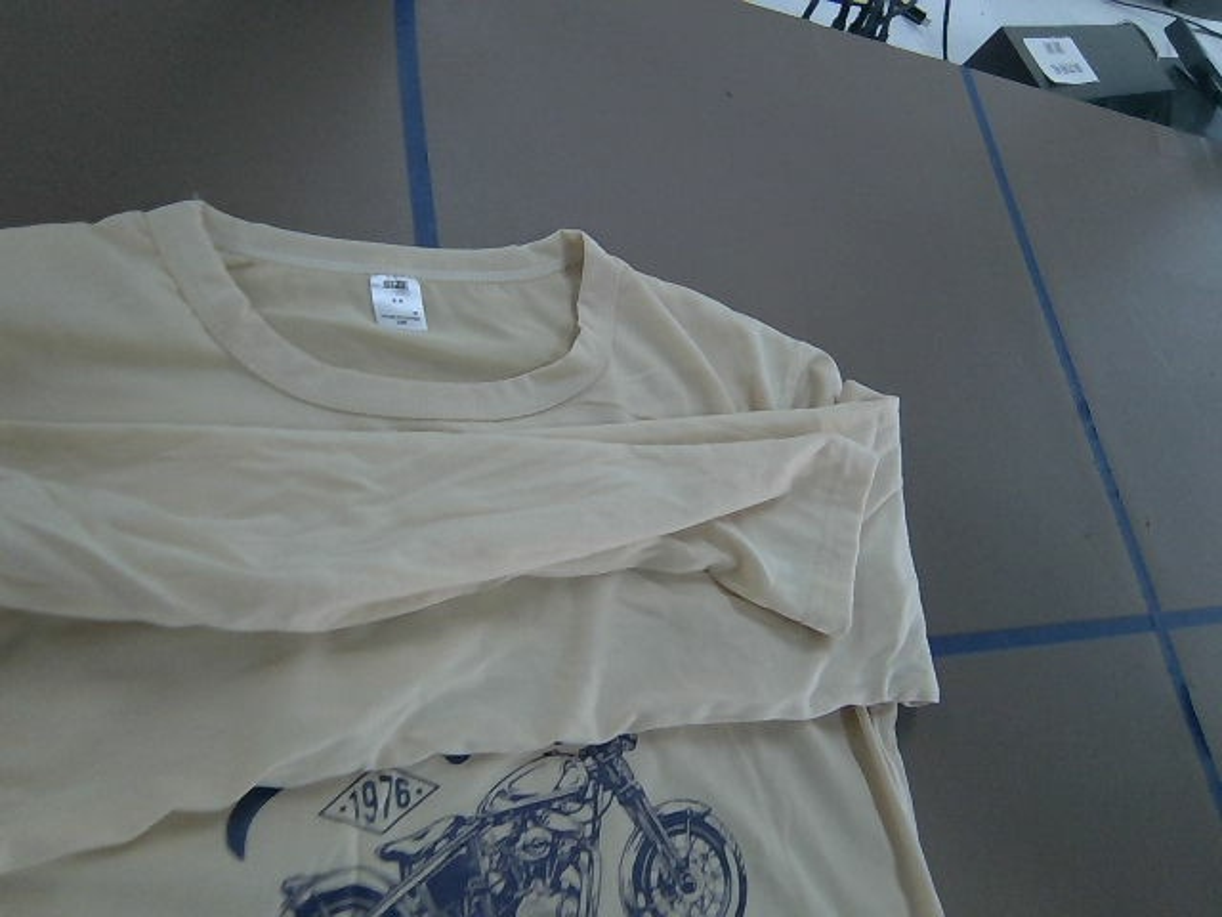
i wonder if the small white label at (396, 295) is wider than 4 cm
Answer yes or no. -> No.
